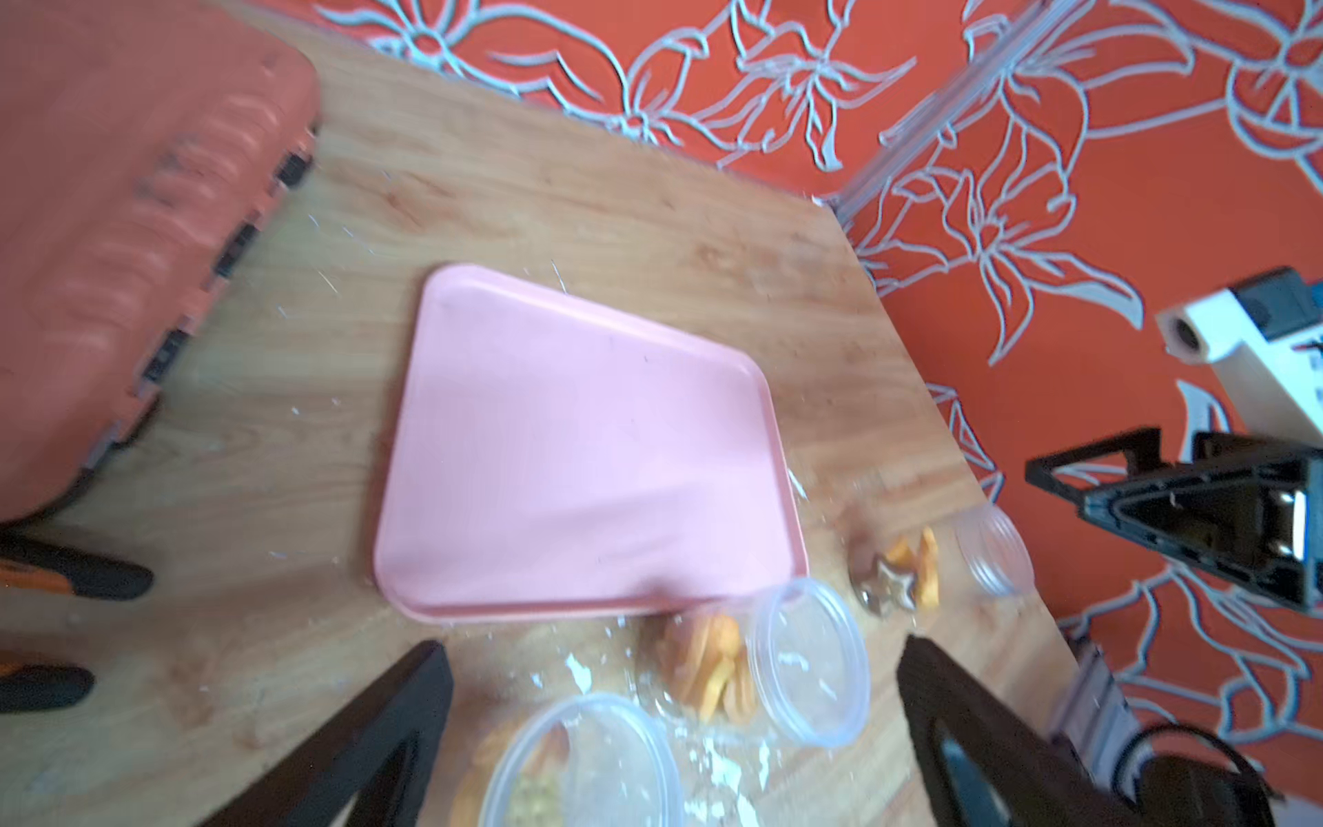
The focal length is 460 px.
i wonder if the tray located at [590, 486] is wider than 0.3 m
Write 1 for yes and 0 for no.
0
From this vantage point, how far off is the tray located at [590, 486] (metres)? A rough figure will do.
0.32 m from the camera.
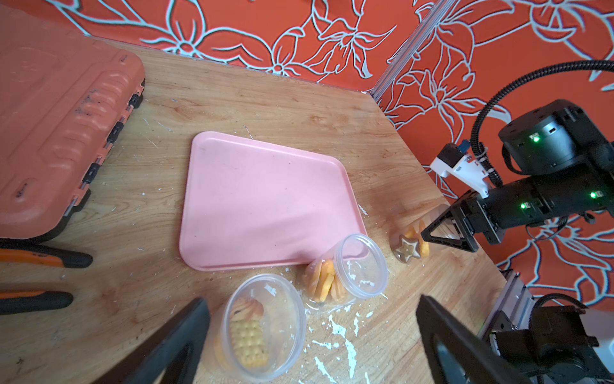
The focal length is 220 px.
From this vantage point, how far off is the tray located at [271, 208] (metres)? A rough figure will do.
0.36 m from the camera.
